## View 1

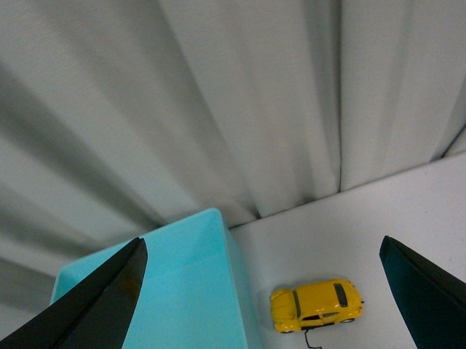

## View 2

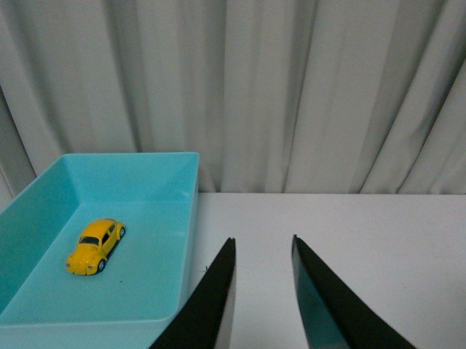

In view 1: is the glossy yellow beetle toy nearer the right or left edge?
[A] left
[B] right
B
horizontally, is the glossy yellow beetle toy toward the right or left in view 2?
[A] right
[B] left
B
